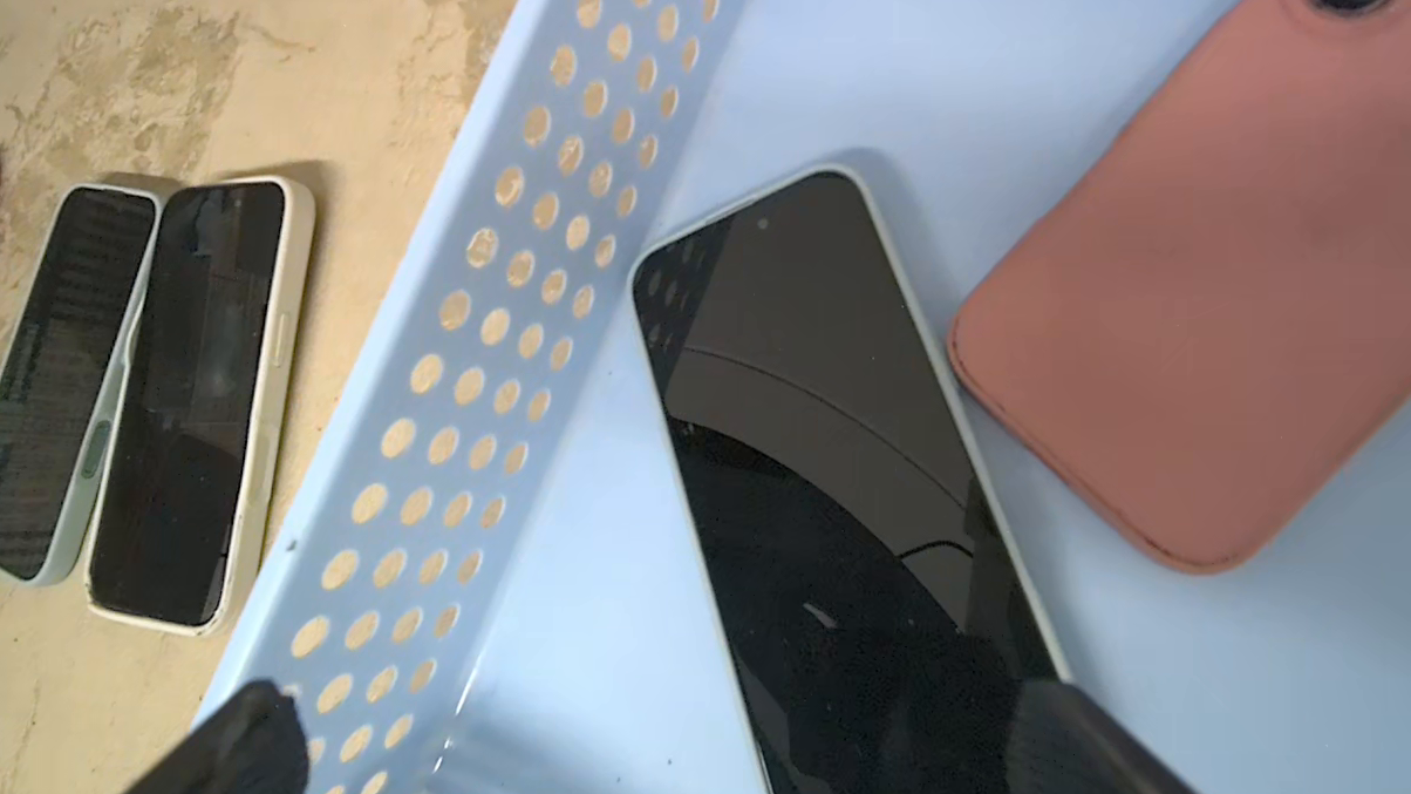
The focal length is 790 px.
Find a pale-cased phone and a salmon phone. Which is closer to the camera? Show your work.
Pale-cased phone: at (846, 516), depth ≈ 19.3 cm
Salmon phone: at (1344, 223), depth ≈ 16.9 cm
Comparison: 16.9 < 19.3
Answer: salmon phone
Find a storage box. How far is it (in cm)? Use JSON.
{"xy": [577, 135], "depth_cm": 20.0}
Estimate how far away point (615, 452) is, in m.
0.231
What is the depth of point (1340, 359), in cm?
16.3
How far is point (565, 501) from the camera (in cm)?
23.4
